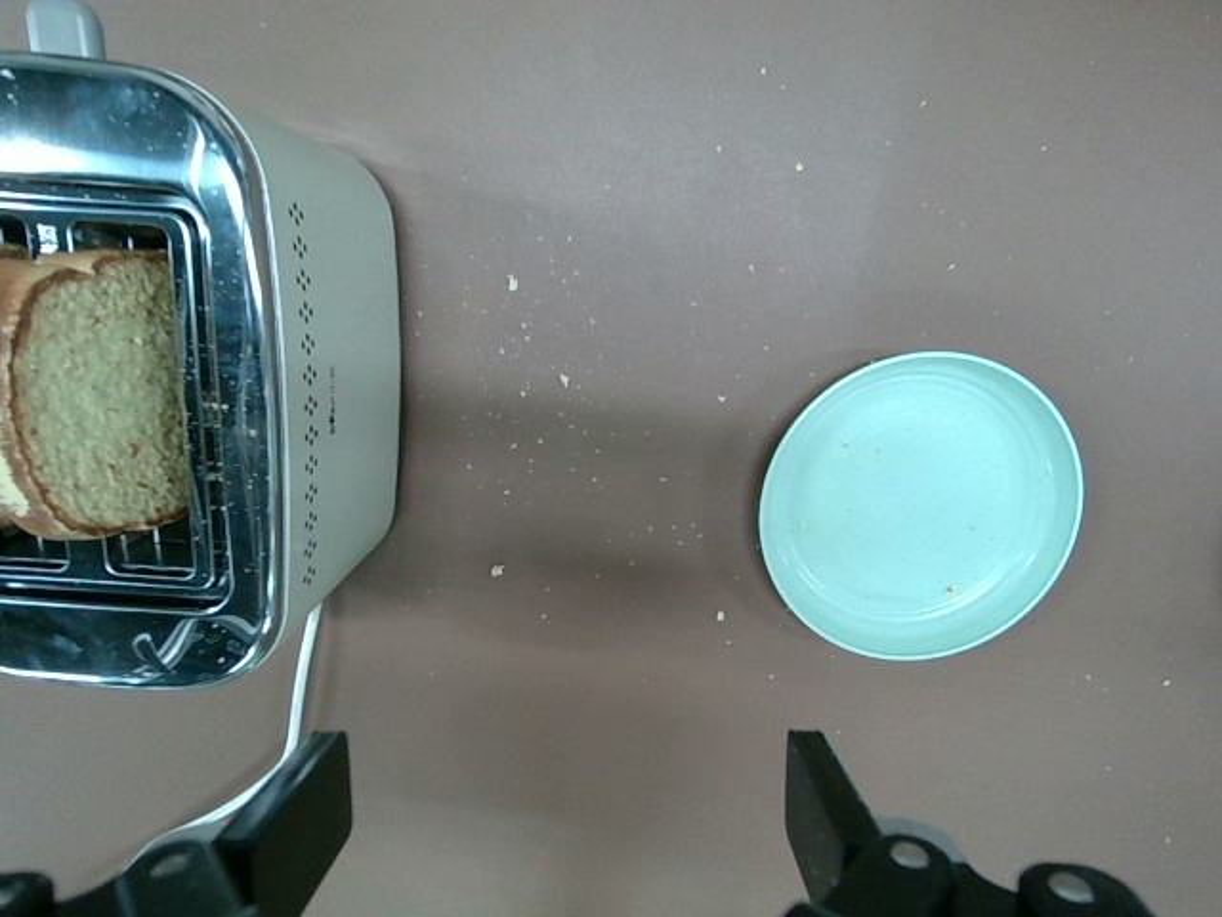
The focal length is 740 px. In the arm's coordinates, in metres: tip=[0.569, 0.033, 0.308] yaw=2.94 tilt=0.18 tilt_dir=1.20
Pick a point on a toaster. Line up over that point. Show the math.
Toaster: at (121, 153)
Spot straight below the gripper: (615, 434)
Offset right in the picture ≈ -0.165 m
Offset up in the picture ≈ 0.144 m
Picture right, in the arm's axes = (cos(yaw), sin(yaw)) = (cos(2.94), sin(2.94)) = (-0.980, 0.200)
Picture up, in the arm's axes = (-sin(yaw), cos(yaw)) = (-0.200, -0.980)
Move = offset right × picture right + offset up × picture up = -0.165 × (-0.980, 0.200) + 0.144 × (-0.200, -0.980) = (0.133, -0.174) m
New position = tip + move = (0.569, 0.033) + (0.133, -0.174) = (0.702, -0.141) m
Length of the move = √(0.133² + (-0.174)²) = 0.219 m
Lined up to begin with (within 0.02 m)? 0.219 ≥ 0.02, so no
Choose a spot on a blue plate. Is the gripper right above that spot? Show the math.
Blue plate: at (923, 501)
Spot straight below the gripper: (615, 434)
Offset right in the picture ≈ 0.196 m
Offset up in the picture ≈ -0.046 m
Picture right, in the arm's axes = (cos(yaw), sin(yaw)) = (cos(2.94), sin(2.94)) = (-0.980, 0.200)
Picture up, in the arm's axes = (-sin(yaw), cos(yaw)) = (-0.200, -0.980)
Move = offset right × picture right + offset up × picture up = 0.196 × (-0.980, 0.200) + (-0.046) × (-0.200, -0.980) = (-0.183, 0.084) m
New position = tip + move = (0.569, 0.033) + (-0.183, 0.084) = (0.386, 0.117) m
Length of the move = √((-0.183)² + 0.084²) = 0.201 m
Lined up (within 0.02 m)? 0.201 ≥ 0.02, so no
